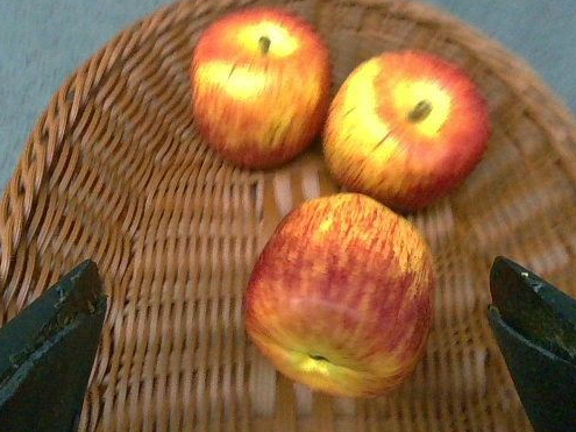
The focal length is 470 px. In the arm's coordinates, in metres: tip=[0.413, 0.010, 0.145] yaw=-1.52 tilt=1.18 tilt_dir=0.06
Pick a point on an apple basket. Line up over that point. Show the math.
Apple basket: at (118, 184)
Spot straight below the gripper: (271, 346)
Offset right in the picture ≈ -0.071 m
Offset up in the picture ≈ 0.087 m
Picture right, in the arm's axes = (cos(yaw), sin(yaw)) = (cos(-1.52), sin(-1.52)) = (0.051, -0.999)
Picture up, in the arm's axes = (-sin(yaw), cos(yaw)) = (0.999, 0.051)
Move = offset right × picture right + offset up × picture up = -0.071 × (0.051, -0.999) + 0.087 × (0.999, 0.051) = (0.083, 0.075) m
Goal = tip + move = (0.413, 0.010) + (0.083, 0.075) = (0.496, 0.085) m
Distance to move = √(0.083² + 0.075²) = 0.112 m
Lined up already (within 0.02 m)? 0.112 ≥ 0.02, so no
